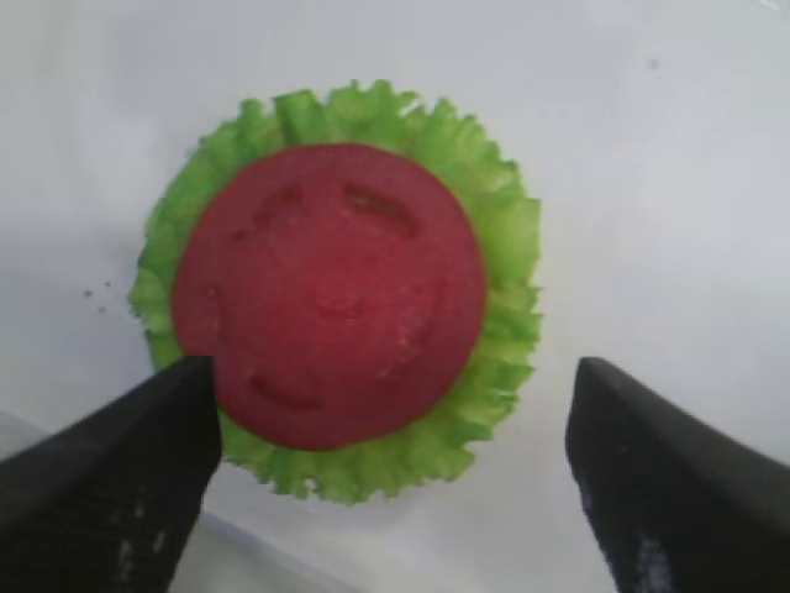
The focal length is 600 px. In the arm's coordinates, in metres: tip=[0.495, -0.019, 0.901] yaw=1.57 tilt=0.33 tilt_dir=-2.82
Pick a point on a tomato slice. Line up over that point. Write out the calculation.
Tomato slice: at (327, 290)
Going straight down, the gripper lands at: (410, 365)
Gap right in the picture ≈ -0.021 m
Gap up in the picture ≈ 0.019 m
Picture right, in the arm's axes = (cos(yaw), sin(yaw)) = (cos(1.57), sin(1.57)) = (0.001, 1.000)
Picture up, in the arm's axes = (-sin(yaw), cos(yaw)) = (-1.000, 0.001)
Move = gap right · picture right + gap up · picture up = -0.021 · (0.001, 1.000) + 0.019 · (-1.000, 0.001) = (-0.019, -0.021) m
New position = tip + move = (0.495, -0.019) + (-0.019, -0.021) = (0.476, -0.040) m
Distance to move = √((-0.019)² + (-0.021)²) = 0.028 m
Lined up before moving (within 0.02 m)? 0.028 ≥ 0.02, so no
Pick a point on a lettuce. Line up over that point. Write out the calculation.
Lettuce: at (500, 222)
Going straight down, the gripper lands at: (410, 365)
Gap right in the picture ≈ 0.024 m
Gap up in the picture ≈ 0.037 m
Picture right, in the arm's axes = (cos(yaw), sin(yaw)) = (cos(1.57), sin(1.57)) = (0.001, 1.000)
Picture up, in the arm's axes = (-sin(yaw), cos(yaw)) = (-1.000, 0.001)
Move = gap right · picture right + gap up · picture up = 0.024 · (0.001, 1.000) + 0.037 · (-1.000, 0.001) = (-0.037, 0.024) m
New position = tip + move = (0.495, -0.019) + (-0.037, 0.024) = (0.458, 0.005) m
Distance to move = √((-0.037)² + 0.024²) = 0.044 m
Lined up before moving (within 0.02 m)? 0.044 ≥ 0.02, so no
